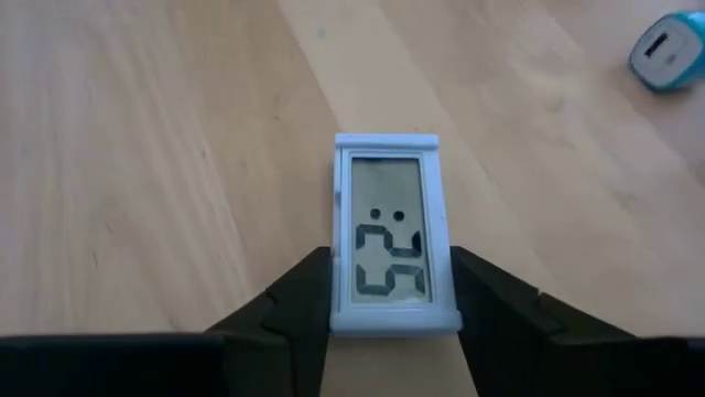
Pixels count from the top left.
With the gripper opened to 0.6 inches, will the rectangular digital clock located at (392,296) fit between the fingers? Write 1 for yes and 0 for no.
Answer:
0
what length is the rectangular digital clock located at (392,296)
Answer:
2.4 inches
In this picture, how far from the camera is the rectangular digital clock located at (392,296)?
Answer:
3.8 inches
